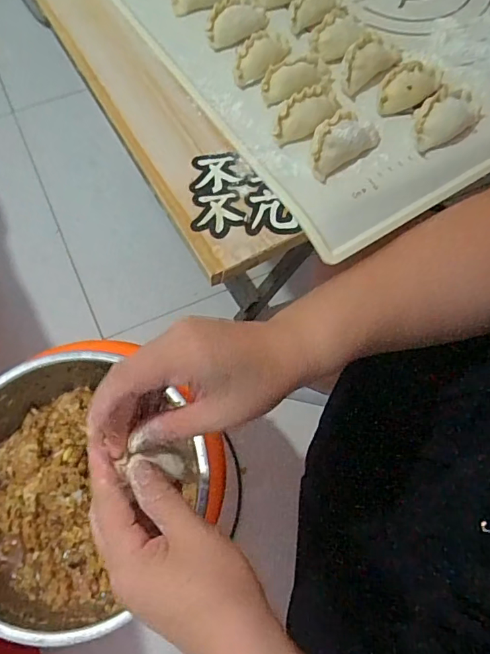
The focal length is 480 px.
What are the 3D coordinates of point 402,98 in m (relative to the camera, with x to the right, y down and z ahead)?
(0.117, -0.170, 0.367)

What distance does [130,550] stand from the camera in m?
0.246

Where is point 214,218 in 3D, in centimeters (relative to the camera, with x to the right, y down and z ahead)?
(-2.2, -7.5, 33.5)

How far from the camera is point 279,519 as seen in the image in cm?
75.3

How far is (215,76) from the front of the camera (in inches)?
15.00

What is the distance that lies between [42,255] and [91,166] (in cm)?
22.1

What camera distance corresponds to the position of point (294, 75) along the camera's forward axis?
1.212 ft

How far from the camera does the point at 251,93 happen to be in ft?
1.234

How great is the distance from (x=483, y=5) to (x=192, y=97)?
0.887 feet

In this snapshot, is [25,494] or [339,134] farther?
[25,494]

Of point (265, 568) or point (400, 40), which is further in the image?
point (265, 568)

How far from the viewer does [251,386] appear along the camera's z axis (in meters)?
0.277

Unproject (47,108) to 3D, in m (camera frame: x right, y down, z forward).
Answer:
(-0.446, -0.492, 1.077)

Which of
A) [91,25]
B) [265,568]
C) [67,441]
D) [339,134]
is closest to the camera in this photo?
[339,134]

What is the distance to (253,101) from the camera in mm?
375

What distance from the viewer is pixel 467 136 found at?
0.370 meters

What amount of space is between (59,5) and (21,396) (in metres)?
0.346

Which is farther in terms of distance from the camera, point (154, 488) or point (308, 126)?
point (308, 126)

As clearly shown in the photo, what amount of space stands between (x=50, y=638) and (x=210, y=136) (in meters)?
0.395

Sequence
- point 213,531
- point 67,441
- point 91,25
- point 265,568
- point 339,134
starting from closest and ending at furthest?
point 213,531 → point 339,134 → point 91,25 → point 67,441 → point 265,568

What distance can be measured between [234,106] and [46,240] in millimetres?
691

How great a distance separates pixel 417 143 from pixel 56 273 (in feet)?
2.506

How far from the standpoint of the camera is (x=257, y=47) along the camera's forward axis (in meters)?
0.376
